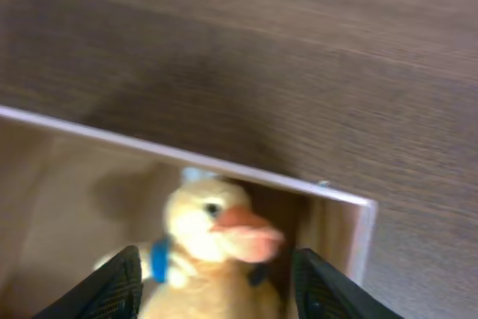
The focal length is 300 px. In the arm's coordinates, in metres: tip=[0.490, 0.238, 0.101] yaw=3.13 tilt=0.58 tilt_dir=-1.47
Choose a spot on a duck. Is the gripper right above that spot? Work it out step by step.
Duck: at (205, 237)
Where the gripper would land: (226, 240)
Gap right in the image ≈ -0.010 m
Gap up in the image ≈ 0.001 m
Image right, in the arm's axes = (cos(yaw), sin(yaw)) = (cos(3.13), sin(3.13)) = (-1.000, 0.012)
Image up, in the arm's axes = (-sin(yaw), cos(yaw)) = (-0.012, -1.000)
Move = gap right · image right + gap up · image up = -0.010 · (-1.000, 0.012) + 0.001 · (-0.012, -1.000) = (0.010, -0.001) m
New position = tip + move = (0.490, 0.238) + (0.010, -0.001) = (0.500, 0.237) m
Distance to move = √(0.010² + (-0.001)²) = 0.010 m
Lined up (within 0.02 m)? 0.010 < 0.02, so yes
